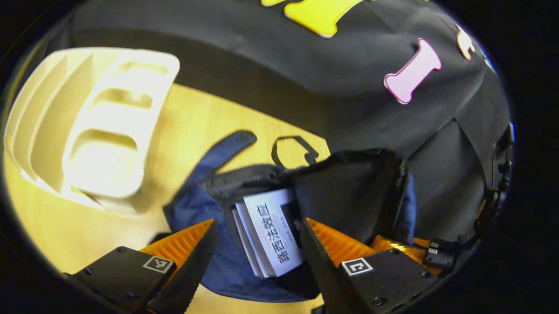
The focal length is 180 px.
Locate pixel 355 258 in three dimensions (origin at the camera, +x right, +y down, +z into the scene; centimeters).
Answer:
(4.8, 7.0, 7.9)

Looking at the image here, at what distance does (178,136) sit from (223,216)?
0.22 m

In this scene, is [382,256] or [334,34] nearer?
[382,256]

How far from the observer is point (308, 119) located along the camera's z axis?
575 mm

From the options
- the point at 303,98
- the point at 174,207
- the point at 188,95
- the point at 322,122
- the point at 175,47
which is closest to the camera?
the point at 174,207

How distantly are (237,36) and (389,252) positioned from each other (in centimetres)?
47.9

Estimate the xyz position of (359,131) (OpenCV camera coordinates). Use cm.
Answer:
(33.1, -11.7, 64.5)

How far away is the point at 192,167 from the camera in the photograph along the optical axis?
1.019 feet

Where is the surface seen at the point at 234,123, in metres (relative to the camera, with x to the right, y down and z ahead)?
(-0.122, -0.102, 0.442)

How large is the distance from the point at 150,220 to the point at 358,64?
2.064ft

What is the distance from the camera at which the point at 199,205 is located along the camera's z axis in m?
0.23

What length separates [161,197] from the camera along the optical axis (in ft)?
0.79

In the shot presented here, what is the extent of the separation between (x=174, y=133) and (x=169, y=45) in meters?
0.27

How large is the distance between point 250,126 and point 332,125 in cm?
31.7

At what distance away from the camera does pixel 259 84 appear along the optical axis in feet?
1.42

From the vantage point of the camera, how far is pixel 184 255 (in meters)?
0.07

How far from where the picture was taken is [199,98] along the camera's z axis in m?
0.41

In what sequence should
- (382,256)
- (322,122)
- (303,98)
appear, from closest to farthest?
(382,256)
(303,98)
(322,122)

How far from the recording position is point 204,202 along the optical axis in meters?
0.24

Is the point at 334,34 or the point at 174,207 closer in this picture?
the point at 174,207

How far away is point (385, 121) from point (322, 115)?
0.918 feet

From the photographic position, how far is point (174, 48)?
28.2cm

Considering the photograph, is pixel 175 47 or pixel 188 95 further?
pixel 188 95
